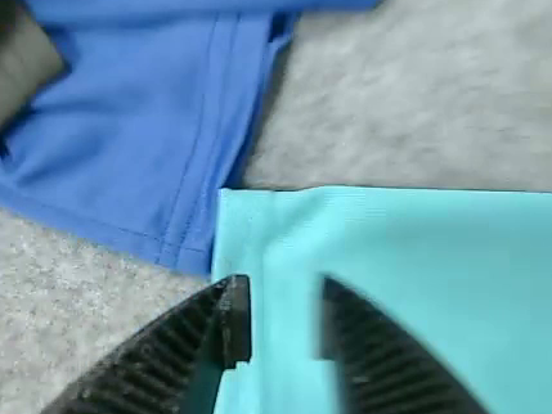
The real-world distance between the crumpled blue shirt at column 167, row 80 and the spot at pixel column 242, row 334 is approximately 11.5cm.
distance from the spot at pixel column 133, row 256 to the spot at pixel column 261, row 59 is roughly 8.3cm
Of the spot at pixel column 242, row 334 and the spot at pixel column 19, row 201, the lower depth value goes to the spot at pixel column 242, row 334.
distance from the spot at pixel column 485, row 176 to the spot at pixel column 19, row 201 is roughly 16.6cm
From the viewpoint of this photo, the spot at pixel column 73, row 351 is 20.7cm away.
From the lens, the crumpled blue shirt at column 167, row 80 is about 20.1cm away.
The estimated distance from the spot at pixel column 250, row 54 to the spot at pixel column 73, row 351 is 12.0cm.
